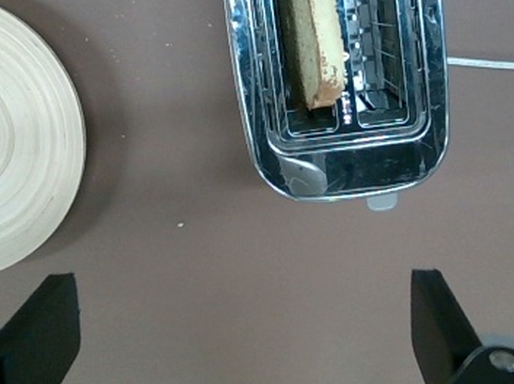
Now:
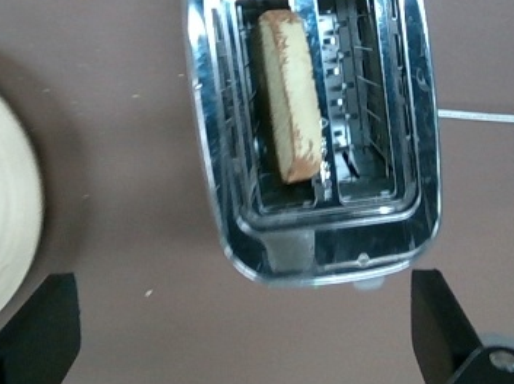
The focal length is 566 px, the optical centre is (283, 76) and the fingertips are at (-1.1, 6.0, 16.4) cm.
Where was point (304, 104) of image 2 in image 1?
[329, 34]
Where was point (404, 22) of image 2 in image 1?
out of view
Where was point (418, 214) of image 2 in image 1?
[428, 137]
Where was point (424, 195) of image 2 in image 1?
[433, 120]
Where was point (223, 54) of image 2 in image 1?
out of view
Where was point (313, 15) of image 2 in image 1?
out of view
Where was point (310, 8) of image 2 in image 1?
out of view
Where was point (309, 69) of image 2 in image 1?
[333, 3]
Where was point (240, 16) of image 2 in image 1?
out of view
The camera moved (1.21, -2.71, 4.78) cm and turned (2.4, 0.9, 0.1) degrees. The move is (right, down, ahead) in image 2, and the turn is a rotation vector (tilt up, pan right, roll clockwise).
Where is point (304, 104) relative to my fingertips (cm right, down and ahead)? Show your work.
Same point in image 1: (329, 34)
Lens distortion: small
With the camera's turn undone = (329, 34) rotated by (-2.4, -0.9, -0.1) degrees = (320, 58)
Disparity in y = 58 - 104 = -46 px
Pixels from centre = 58 - 76 = -18 px
Depth = (focal length * move down - pixels from centre * move ahead) / disparity = (566 * (-2.71) - (-18) * 4.78) / (-46) = (-1533.86 - (-86.04)) / (-46) = -1447.82 / (-46) = 31.5 cm
Right of the camera = (x - centre x) * depth / focal length = (304 - 283) * 31.5 / 566 = 1.2 cm
Down from the camera = (y - centre y) * depth / focal length = (104 - 76) * 31.5 / 566 = 1.6 cm
Offset = (right, down, depth) - fingertips = (1.2, 1.6, 31.5) - (-1.1, 6.0, 16.4) = (2.3, -4.4, 15.1) cm
If I closed now, would that point be between the fingertips? no
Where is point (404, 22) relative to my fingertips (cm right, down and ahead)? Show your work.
Same point in image 1: out of view, so can't triangulate
Depth ≈ 35.7 cm
Right of the camera = (x - centre x) * depth / focal length = (404 - 283) * 35.7 / 566 = 7.6 cm
Down from the camera = (y - centre y) * depth / focal length = (22 - 76) * 35.7 / 566 = -3.4 cm
Offset = (right, down, depth) - fingertips = (7.6, -3.4, 35.7) - (-1.1, 6.0, 16.4) = (8.7, -9.4, 19.3) cm
If I closed now, would that point be between the fingertips? no
